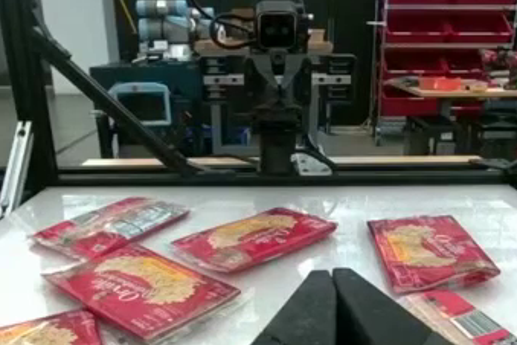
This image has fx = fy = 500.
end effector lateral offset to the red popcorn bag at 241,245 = 5.1 cm left
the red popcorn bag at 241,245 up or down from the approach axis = down
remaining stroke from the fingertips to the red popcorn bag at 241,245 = 37.4 cm
